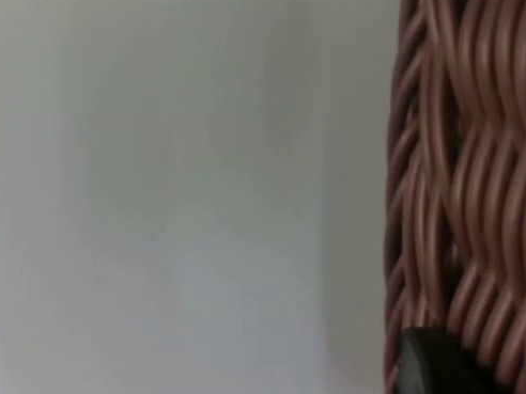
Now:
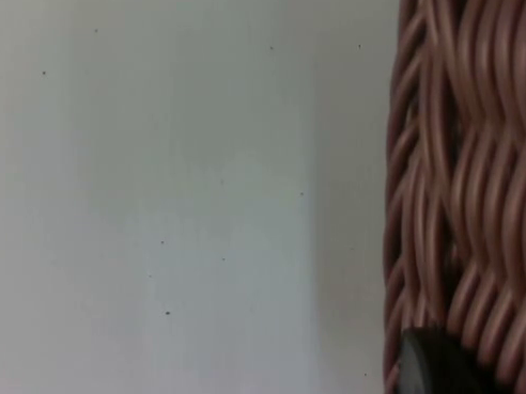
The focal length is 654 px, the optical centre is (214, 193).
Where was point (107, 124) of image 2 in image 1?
[153, 317]
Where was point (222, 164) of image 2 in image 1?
[265, 349]
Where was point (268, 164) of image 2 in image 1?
[311, 345]
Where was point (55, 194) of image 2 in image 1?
[97, 392]
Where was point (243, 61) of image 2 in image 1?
[290, 245]
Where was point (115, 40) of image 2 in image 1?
[167, 233]
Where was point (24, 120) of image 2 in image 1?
[71, 320]
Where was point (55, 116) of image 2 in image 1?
[102, 314]
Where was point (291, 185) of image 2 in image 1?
[333, 364]
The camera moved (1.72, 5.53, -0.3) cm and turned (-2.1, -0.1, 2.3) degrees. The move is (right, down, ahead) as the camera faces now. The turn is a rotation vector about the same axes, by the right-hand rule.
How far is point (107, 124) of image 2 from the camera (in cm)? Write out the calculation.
Match in image 1: (153, 317)
Lens distortion: small
With the camera's turn undone = (153, 317) rotated by (2.1, 0.1, -2.3) degrees = (159, 295)
Shift in y = 295 - 124 = 171 px
Pixels from centre = 295 - 193 = 102 px
Depth = (focal length × move down - pixels from centre × move ahead) / shift = (654 × 5.53 - 102 × (-0.3)) / 171 = (3616.62 - (-30.6)) / 171 = 3647.22 / 171 = 21.3 cm
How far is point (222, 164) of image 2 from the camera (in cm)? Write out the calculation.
Match in image 1: (265, 349)
Lens distortion: small
With the camera's turn undone = (265, 349) rotated by (2.1, 0.1, -2.3) degrees = (271, 322)
Shift in y = 322 - 164 = 158 px
Pixels from centre = 322 - 193 = 129 px
Depth = (focal length × move down - pixels from centre × move ahead) / shift = (654 × 5.53 - 129 × (-0.3)) / 158 = (3616.62 - (-38.7)) / 158 = 3655.32 / 158 = 23.1 cm
